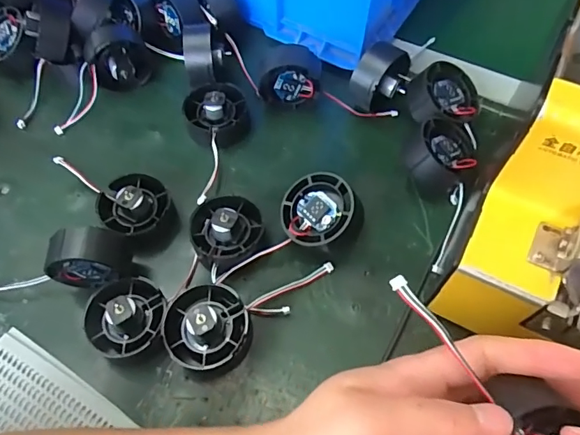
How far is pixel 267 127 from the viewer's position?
1.337 ft

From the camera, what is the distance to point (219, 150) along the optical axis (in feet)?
1.26

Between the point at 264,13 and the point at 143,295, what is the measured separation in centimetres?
28.0

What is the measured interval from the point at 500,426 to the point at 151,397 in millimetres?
202

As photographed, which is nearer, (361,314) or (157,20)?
(361,314)

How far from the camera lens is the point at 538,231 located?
258 millimetres

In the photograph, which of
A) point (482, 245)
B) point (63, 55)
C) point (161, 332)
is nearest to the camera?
point (482, 245)

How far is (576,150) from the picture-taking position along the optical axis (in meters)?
0.23

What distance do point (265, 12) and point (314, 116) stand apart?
0.370 ft

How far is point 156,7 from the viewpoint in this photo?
433 mm

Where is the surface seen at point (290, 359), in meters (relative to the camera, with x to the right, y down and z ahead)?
(0.000, 0.092, 0.306)

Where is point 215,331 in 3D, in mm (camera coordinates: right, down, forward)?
(-46, 71, 291)

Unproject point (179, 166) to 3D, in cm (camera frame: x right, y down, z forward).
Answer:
(-8.9, -4.1, 37.7)

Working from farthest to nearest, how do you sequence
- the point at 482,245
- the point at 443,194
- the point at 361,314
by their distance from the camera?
the point at 443,194 > the point at 361,314 > the point at 482,245

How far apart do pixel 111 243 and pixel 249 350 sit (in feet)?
0.38

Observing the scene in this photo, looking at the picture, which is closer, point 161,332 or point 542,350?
point 542,350

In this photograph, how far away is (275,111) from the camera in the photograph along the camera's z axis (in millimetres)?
415

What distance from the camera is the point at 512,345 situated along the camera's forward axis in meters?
0.21

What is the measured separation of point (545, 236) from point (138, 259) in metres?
0.26

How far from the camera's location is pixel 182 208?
1.149 ft

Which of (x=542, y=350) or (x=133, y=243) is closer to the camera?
(x=542, y=350)

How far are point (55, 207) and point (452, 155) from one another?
1.017 feet

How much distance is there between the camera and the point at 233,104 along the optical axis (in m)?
0.39
